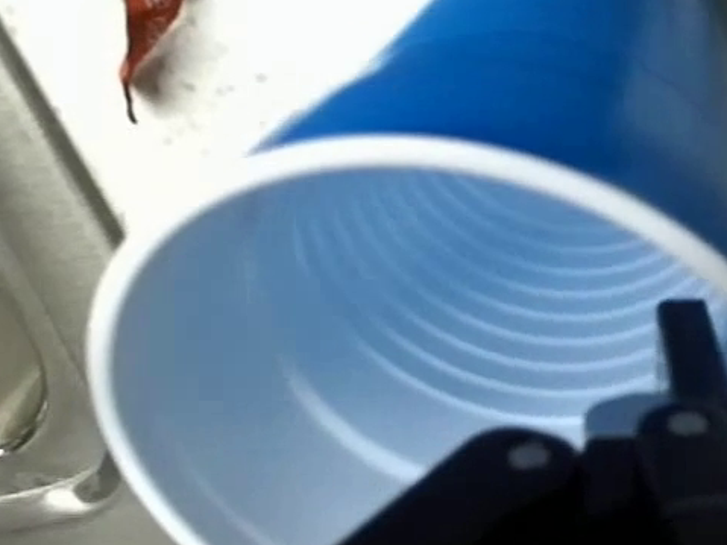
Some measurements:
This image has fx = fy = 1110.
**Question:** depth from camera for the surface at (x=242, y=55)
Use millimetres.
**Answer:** 254 millimetres

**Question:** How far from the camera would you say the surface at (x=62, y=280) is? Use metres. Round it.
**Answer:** 0.31 metres

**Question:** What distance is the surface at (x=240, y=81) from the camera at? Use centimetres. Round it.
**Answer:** 26 centimetres

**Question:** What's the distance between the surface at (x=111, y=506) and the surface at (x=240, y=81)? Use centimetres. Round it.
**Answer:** 16 centimetres

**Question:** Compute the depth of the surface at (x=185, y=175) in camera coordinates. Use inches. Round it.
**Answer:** 11 inches

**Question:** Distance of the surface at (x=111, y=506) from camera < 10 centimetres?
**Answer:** no

